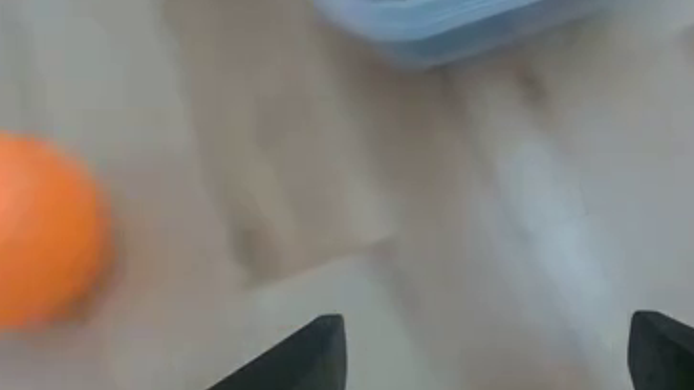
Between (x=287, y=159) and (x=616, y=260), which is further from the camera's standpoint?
(x=287, y=159)

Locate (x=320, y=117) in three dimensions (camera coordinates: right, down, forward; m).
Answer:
(-0.007, -0.024, 0.196)

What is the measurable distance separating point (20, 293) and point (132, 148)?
0.060 m

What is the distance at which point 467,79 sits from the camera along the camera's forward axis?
194mm

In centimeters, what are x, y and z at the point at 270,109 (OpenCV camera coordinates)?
(-2.3, -2.6, 20.0)

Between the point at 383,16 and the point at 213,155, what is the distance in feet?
0.255

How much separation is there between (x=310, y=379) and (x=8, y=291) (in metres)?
0.102

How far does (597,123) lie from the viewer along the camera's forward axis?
0.601 feet

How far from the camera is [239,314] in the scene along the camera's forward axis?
7.04 inches

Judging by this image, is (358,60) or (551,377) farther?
(358,60)

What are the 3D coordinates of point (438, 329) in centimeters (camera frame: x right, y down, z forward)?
(2.6, 3.7, 16.9)

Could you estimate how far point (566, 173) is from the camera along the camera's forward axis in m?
0.179

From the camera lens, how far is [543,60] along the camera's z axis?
0.633 feet

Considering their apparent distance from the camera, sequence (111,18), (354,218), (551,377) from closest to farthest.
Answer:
(551,377), (354,218), (111,18)

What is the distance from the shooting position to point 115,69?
212 millimetres

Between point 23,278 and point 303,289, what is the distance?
6.7 cm

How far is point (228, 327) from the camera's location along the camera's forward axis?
0.178 m

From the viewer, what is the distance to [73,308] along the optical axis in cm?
18.6

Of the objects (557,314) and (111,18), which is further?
(111,18)

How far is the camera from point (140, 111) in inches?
8.09

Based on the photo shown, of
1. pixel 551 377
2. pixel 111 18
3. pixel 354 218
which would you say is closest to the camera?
pixel 551 377

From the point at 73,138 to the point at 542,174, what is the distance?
0.144 m

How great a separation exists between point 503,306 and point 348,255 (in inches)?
1.83
